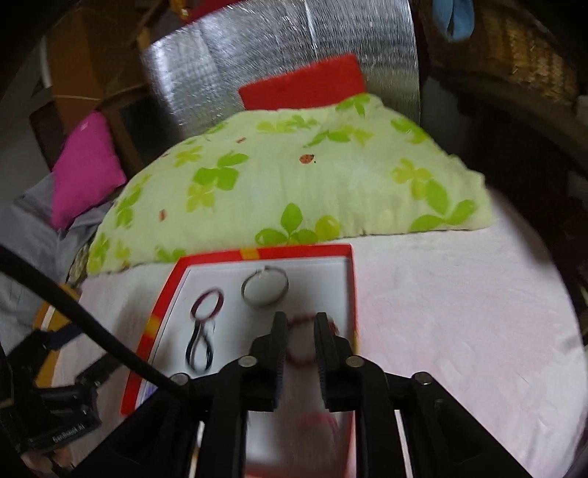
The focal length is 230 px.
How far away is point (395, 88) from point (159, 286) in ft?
2.795

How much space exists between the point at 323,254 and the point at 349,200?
7.7cm

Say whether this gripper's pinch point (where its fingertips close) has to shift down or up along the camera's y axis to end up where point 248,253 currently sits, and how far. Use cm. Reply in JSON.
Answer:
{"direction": "up", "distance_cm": 4.5}

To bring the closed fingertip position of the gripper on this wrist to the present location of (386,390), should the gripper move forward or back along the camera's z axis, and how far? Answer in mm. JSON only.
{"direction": "back", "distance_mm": 67}

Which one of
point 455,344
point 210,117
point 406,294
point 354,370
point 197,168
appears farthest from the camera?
point 210,117

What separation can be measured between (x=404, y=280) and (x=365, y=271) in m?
0.051

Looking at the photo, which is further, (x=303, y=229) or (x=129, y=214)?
(x=129, y=214)

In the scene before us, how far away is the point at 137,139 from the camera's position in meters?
0.646

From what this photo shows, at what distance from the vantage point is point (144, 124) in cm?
65.2

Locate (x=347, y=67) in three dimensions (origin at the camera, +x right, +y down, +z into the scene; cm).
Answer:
(15.7, -60.0, 50.6)

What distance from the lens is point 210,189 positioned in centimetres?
31.7

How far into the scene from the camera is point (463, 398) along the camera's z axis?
5.84 inches

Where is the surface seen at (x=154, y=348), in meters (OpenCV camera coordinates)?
(-0.200, 0.124, 0.251)

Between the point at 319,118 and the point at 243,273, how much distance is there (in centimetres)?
39.6

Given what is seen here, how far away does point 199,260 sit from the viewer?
330mm

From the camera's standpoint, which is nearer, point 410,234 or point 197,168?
point 410,234

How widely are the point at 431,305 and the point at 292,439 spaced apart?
0.683ft

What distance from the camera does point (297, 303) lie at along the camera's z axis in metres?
0.259

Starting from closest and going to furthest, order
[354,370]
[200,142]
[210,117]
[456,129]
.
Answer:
[354,370] < [200,142] < [456,129] < [210,117]

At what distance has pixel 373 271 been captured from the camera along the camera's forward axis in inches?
10.79

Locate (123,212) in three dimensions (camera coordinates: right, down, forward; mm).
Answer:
(-367, -98, 363)

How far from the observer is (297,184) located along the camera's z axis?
283mm

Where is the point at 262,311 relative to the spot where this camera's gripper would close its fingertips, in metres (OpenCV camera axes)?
(-0.043, 0.026, 0.132)

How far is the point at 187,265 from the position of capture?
0.339 meters

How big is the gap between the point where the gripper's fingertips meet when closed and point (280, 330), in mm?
27

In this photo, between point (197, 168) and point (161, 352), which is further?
point (197, 168)

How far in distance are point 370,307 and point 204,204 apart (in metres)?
0.273
